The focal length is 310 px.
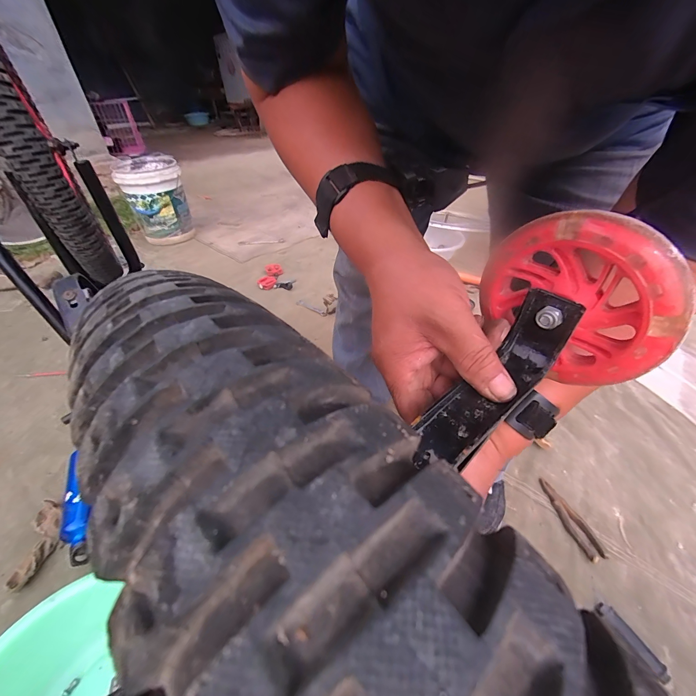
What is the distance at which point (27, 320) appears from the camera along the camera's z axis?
1149mm

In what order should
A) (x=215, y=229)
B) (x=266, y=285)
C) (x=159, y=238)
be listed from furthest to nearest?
(x=215, y=229) → (x=159, y=238) → (x=266, y=285)

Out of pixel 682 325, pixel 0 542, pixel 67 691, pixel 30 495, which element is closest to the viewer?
pixel 682 325

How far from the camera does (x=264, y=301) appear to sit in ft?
4.48

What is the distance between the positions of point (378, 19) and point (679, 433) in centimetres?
119.7

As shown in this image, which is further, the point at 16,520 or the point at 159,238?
the point at 159,238

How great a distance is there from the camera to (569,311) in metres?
0.18

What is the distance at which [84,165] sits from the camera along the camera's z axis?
0.58m

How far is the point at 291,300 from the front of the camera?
131.8 cm

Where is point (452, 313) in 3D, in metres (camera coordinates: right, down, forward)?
(0.062, -0.021, 0.184)

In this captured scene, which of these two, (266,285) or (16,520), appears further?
(266,285)

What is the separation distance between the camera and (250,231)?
177.7 cm

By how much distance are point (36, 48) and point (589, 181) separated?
2.19 m

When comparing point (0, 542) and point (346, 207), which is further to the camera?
point (0, 542)

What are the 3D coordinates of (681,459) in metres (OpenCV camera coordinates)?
(0.834, 0.278, 0.775)

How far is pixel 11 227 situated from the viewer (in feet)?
5.41

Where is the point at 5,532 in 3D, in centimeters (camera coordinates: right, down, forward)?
(-70.9, 38.2, 64.2)

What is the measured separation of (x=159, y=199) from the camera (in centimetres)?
150.2

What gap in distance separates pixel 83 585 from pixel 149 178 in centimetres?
161.8

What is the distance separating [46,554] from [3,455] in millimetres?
362

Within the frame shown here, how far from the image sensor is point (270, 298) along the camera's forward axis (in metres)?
1.36

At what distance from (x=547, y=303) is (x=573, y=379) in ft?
0.19

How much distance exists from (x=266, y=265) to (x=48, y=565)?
1.21 m
